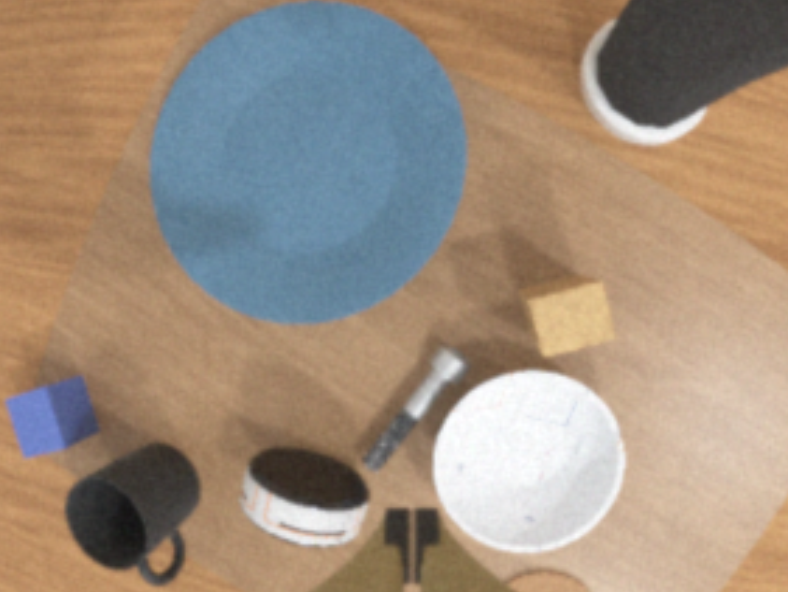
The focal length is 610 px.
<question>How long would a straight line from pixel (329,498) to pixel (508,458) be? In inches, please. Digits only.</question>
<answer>5.1</answer>
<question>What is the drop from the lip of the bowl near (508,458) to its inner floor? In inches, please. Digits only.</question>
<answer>1.5</answer>
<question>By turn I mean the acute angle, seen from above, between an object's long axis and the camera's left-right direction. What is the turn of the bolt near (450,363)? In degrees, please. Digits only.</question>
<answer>53</answer>
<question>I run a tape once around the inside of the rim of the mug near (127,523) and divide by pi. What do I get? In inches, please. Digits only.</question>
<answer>2.7</answer>
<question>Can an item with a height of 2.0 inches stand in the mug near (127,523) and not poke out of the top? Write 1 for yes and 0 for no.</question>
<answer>1</answer>
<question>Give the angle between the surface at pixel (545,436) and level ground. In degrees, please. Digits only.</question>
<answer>1</answer>
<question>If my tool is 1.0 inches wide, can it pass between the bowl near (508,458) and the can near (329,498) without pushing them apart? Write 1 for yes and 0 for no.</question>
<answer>1</answer>
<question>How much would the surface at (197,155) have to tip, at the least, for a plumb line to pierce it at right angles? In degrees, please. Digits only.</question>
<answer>22</answer>
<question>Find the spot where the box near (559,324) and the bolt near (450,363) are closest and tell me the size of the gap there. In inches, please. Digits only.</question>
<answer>1.7</answer>
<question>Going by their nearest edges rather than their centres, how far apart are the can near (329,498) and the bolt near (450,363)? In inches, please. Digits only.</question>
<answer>0.3</answer>
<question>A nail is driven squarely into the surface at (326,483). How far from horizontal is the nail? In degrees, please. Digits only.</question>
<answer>0</answer>
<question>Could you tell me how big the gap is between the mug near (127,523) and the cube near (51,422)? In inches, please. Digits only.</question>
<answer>1.4</answer>
